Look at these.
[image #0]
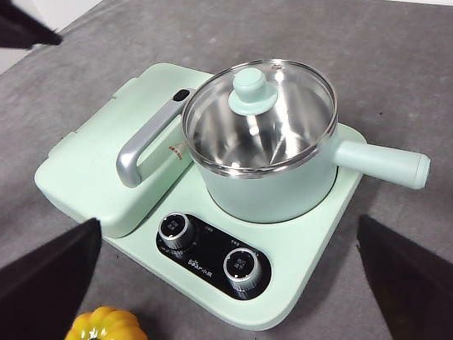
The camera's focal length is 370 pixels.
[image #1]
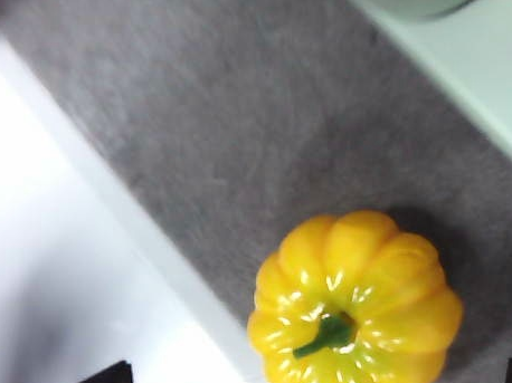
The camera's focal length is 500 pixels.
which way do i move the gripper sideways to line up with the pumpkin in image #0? Left.
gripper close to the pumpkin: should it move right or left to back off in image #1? Left.
